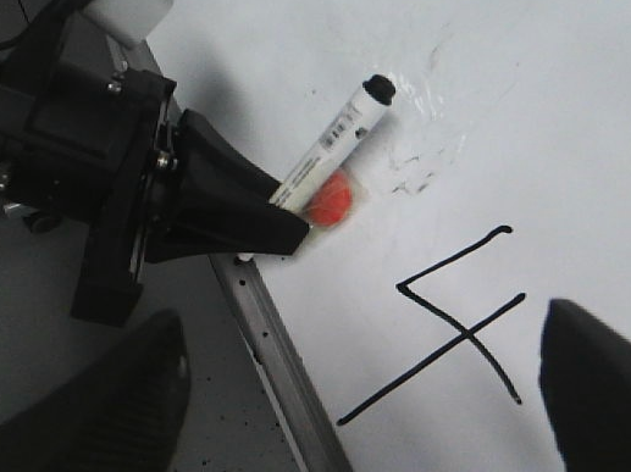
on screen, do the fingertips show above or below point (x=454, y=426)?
Above.
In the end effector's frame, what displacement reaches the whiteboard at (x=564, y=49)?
0.085 m to the right, 0.036 m up, 0.159 m forward.
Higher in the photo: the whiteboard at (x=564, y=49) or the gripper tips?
The whiteboard at (x=564, y=49).
